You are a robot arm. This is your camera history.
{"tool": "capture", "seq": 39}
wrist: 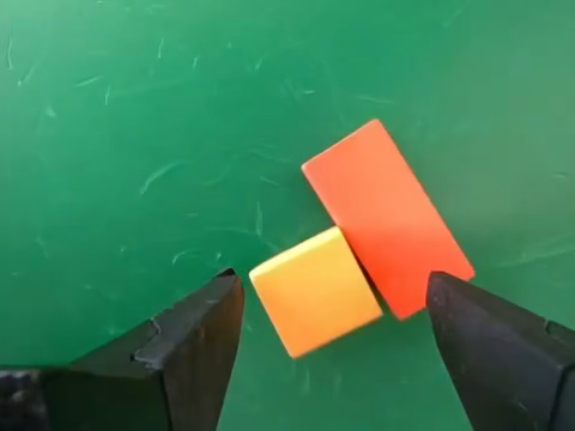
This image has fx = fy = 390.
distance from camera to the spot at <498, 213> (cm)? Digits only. 18.0
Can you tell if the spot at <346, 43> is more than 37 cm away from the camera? no
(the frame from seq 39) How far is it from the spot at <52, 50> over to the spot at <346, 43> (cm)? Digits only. 13.7
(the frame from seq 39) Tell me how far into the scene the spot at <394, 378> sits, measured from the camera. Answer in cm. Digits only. 18.2
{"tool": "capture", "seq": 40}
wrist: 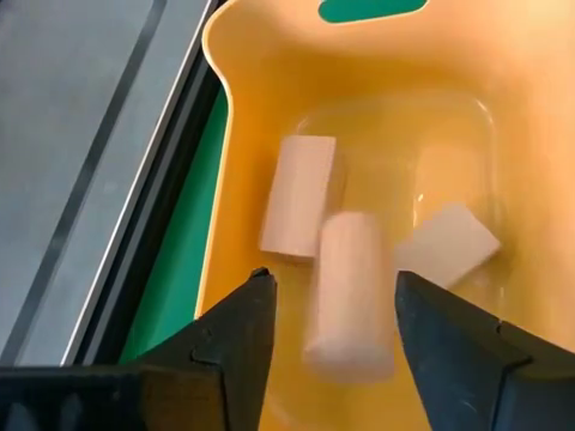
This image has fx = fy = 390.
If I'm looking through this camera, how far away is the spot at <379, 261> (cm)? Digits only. 16.5
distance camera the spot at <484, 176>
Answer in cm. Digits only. 19.4
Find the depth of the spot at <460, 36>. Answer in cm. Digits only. 18.4
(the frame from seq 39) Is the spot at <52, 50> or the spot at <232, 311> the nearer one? spot at <232, 311>
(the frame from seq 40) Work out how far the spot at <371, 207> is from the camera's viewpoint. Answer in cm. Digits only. 20.7
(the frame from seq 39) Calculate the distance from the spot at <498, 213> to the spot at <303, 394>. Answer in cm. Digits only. 12.6
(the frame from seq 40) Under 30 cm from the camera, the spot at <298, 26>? yes
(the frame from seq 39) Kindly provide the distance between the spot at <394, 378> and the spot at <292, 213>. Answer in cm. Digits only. 9.2
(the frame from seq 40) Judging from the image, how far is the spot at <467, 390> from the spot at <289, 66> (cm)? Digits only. 18.0
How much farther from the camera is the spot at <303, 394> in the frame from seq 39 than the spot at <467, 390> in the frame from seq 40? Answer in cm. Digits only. 11.4
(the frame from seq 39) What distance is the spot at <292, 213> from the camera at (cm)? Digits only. 18.2
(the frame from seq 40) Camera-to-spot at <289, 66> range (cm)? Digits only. 20.6
